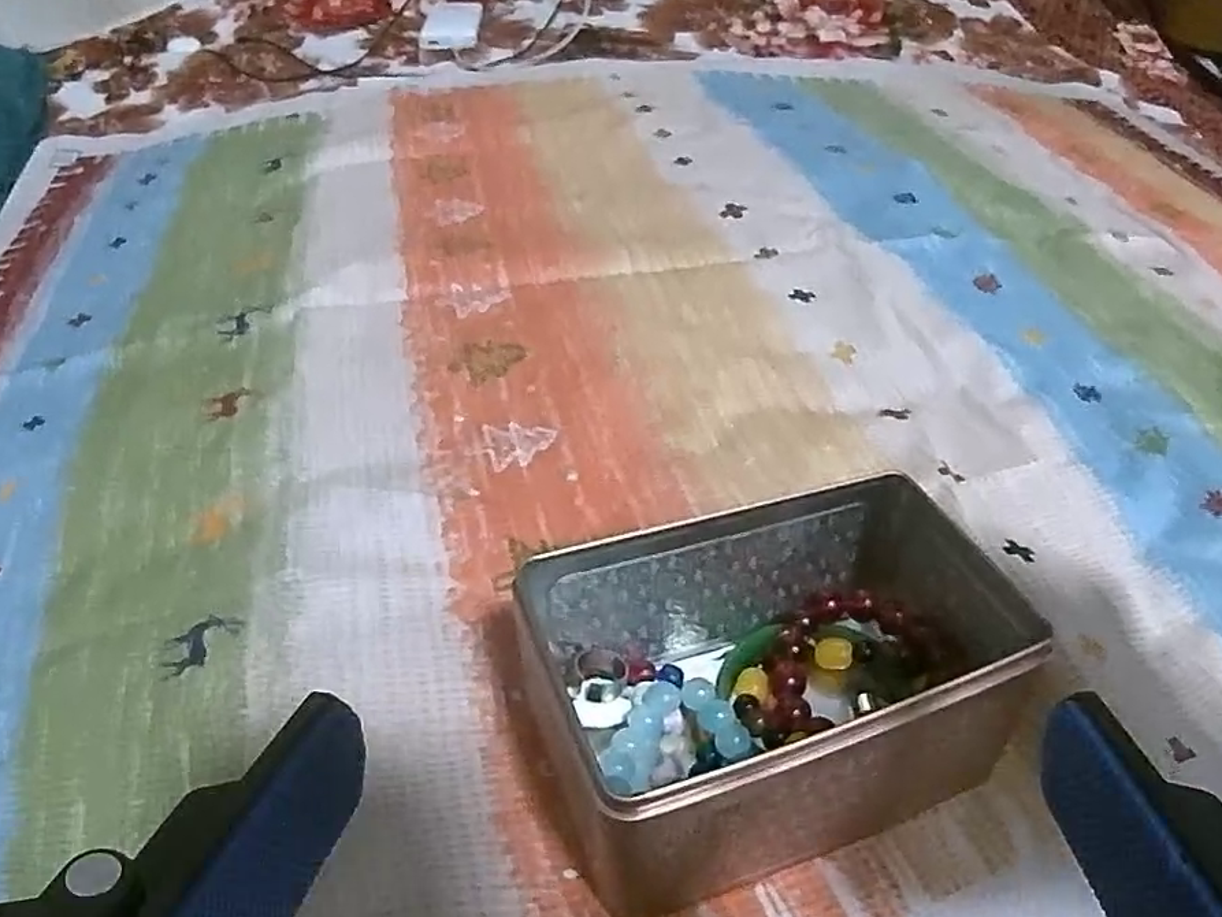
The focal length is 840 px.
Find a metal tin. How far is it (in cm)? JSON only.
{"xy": [697, 583], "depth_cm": 28.4}
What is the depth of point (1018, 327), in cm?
50.4
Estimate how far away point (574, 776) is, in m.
0.213
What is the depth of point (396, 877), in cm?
22.3
